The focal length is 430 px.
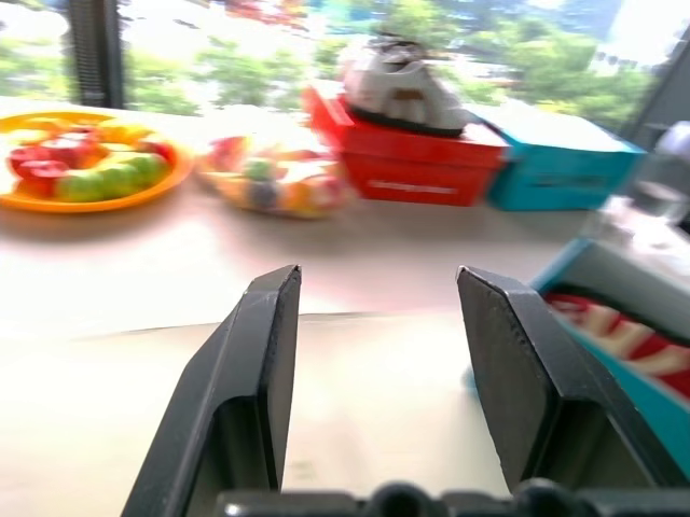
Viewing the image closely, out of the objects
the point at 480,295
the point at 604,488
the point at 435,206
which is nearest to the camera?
the point at 604,488

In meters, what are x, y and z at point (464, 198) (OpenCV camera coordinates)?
(0.155, -0.079, 0.553)

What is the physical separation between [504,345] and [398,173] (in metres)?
0.446

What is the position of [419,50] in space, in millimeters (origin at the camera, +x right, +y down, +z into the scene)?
(85, -239, 482)

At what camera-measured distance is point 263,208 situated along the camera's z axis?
0.417 meters

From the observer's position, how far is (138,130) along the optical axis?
0.451 m

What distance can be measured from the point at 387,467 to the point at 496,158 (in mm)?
405

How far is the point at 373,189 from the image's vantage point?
508 mm

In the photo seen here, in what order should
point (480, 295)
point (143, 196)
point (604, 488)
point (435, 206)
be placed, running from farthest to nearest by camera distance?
point (435, 206), point (143, 196), point (480, 295), point (604, 488)

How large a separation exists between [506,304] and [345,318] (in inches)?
10.31

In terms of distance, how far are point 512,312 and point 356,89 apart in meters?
0.445

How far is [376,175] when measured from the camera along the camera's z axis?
0.498 m

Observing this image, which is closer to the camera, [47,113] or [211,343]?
[211,343]

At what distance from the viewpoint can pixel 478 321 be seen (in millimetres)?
90

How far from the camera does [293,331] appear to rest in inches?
3.46

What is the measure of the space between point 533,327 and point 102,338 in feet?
0.899

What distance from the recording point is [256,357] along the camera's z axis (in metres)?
0.064

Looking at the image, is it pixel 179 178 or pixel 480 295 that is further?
pixel 179 178

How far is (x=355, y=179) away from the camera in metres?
0.495

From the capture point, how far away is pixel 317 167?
16.89 inches

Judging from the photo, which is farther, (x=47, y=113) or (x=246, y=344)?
(x=47, y=113)

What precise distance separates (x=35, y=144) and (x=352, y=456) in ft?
1.295

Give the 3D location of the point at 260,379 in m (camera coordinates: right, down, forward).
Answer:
(-0.012, 0.017, 0.061)
